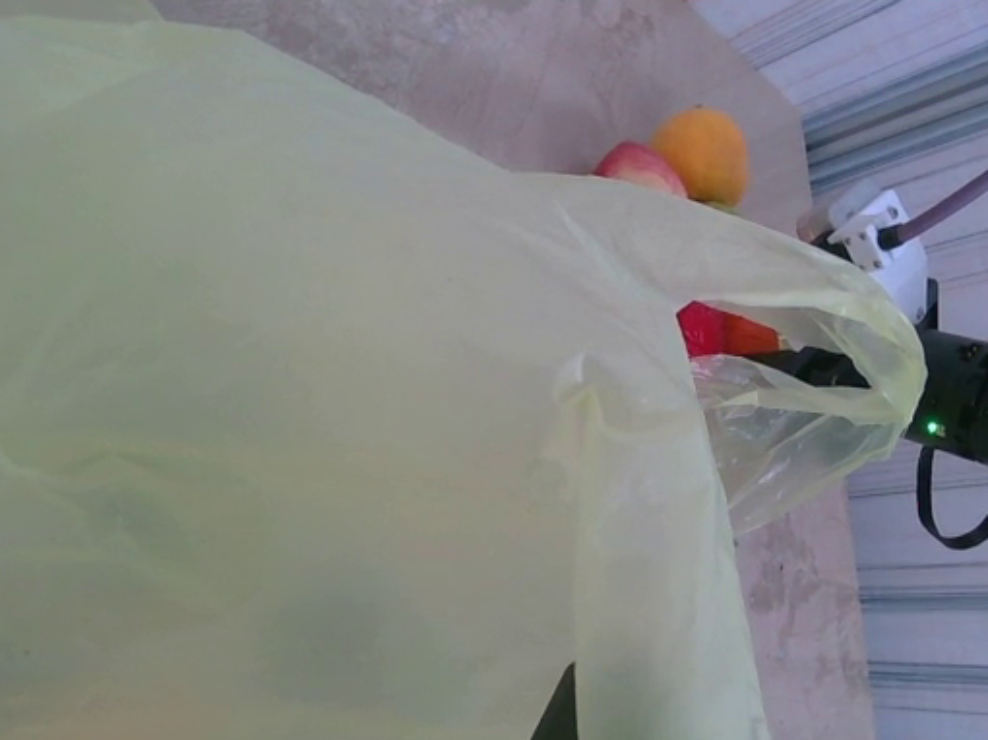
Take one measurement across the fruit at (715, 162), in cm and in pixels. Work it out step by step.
Physical size ~ 6.3 cm
Endpoints: (679, 114), (741, 197)
Size in pixels = sqrt((741 - 679)**2 + (197 - 114)**2) = 104 px
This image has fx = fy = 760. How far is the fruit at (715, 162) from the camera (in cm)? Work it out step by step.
Distance from the camera = focal length * physical size / size in pixels = 760 * 6.3 / 104 = 46.0 cm
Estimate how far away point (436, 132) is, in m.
0.354
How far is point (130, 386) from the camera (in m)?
0.227
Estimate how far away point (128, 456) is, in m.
0.226
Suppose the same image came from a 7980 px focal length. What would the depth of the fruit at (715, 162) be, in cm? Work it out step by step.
Distance from the camera = focal length * physical size / size in pixels = 7980 * 6.3 / 104 = 483.4 cm
